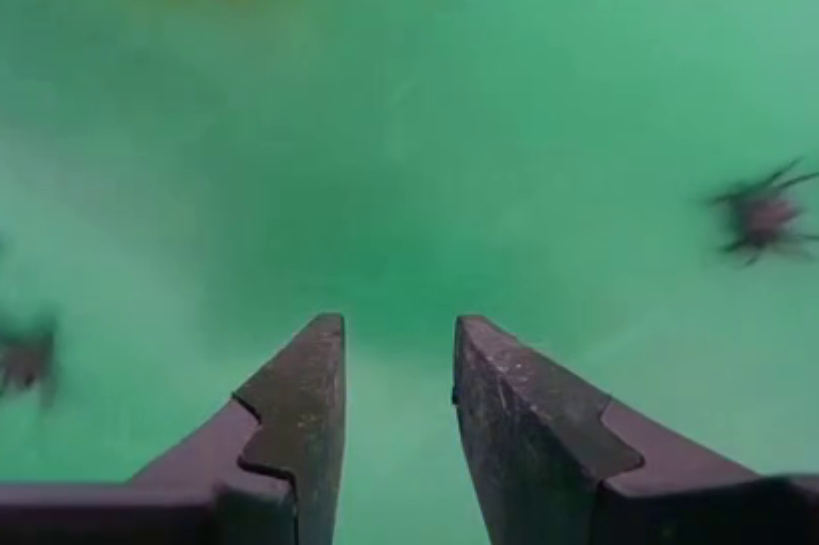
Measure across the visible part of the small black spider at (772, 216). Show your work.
Physical span ≈ 2.2 cm
Opposite edges: (762, 180), (782, 251)
Span in the image = √((782 − 762)² + (251 − 180)²) = 74 px
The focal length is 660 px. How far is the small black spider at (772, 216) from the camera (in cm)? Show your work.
Depth = focal length × physical span ÷ span in the image = 660 × 2.2 ÷ 74 = 19.6 cm
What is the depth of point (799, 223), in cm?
19.1
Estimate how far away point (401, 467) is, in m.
0.201
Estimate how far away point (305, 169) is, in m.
0.201
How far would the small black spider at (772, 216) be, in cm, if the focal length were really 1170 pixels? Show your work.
Depth = focal length × physical span ÷ span in the image = 1170 × 2.2 ÷ 74 = 34.8 cm
